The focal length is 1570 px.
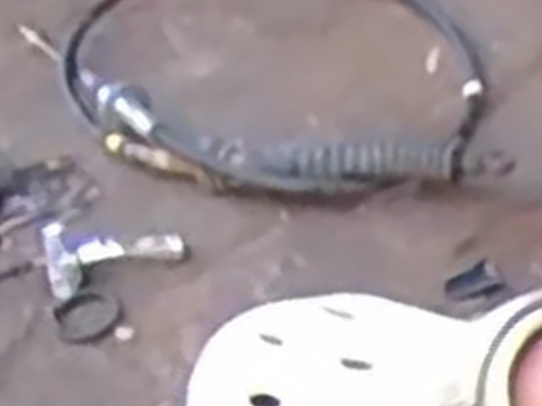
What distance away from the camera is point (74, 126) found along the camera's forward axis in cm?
77.1

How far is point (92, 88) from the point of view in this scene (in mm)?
775

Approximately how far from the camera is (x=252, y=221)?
71.9 centimetres

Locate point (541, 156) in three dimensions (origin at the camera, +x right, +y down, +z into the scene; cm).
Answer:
(12.8, -2.2, 74.2)

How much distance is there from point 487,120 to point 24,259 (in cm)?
23.2

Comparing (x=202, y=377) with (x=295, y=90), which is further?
(x=295, y=90)

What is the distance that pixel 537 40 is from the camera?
32.22 inches

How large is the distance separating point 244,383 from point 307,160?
0.17m

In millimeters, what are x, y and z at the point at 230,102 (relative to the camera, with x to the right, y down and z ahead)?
(-20, -50, 783)

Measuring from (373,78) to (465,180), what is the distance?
107 mm

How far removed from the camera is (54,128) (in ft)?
2.54

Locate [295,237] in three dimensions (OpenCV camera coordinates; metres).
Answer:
(0.011, 0.016, 0.706)

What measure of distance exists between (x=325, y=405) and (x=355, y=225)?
16.5 cm

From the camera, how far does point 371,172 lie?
72.0 cm

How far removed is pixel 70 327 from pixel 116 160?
0.10m

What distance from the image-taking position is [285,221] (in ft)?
2.34

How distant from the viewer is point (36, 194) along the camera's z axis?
74.5cm

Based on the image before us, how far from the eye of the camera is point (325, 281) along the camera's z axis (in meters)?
0.69

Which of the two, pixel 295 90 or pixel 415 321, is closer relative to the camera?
pixel 415 321

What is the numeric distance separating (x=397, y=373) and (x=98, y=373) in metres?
0.16
